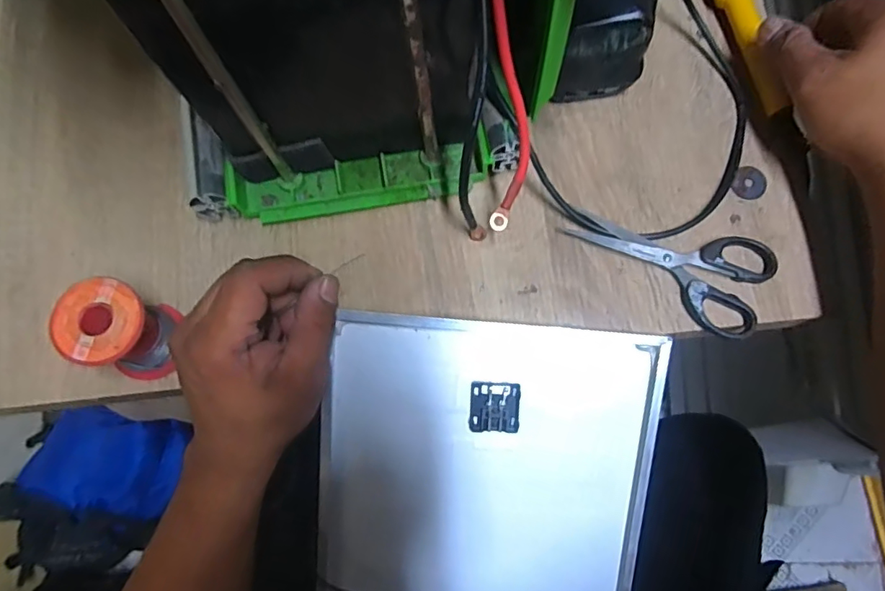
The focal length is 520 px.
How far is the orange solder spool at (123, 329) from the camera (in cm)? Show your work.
Edges: (48, 323), (172, 356)
Actual span ≈ 8.0 cm
Span in pixels = √((172 − 48)² + (356 − 323)²) = 128 px
Depth = focal length × actual span ÷ span in pixels = 520 × 8.0 ÷ 128 = 32.5 cm
